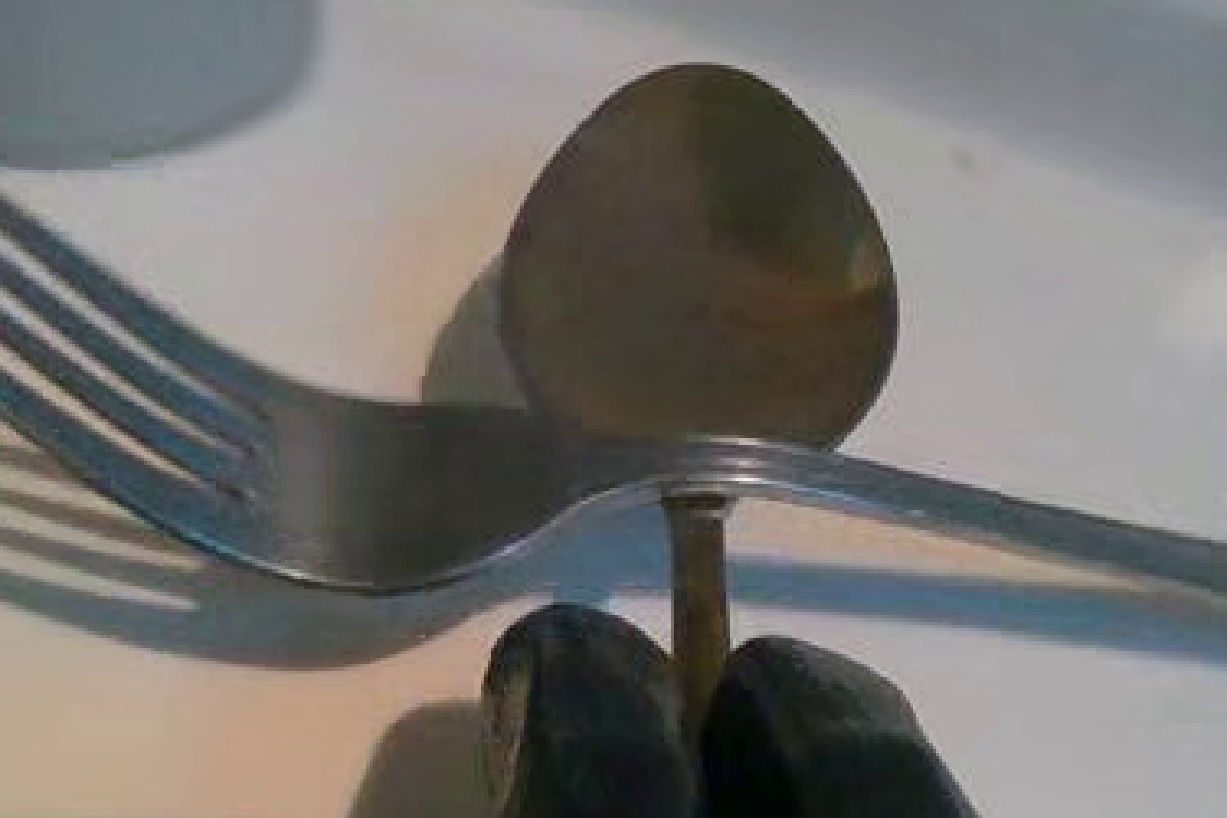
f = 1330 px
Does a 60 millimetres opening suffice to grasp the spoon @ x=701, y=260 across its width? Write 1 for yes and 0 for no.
1
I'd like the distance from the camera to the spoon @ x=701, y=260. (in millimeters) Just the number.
142
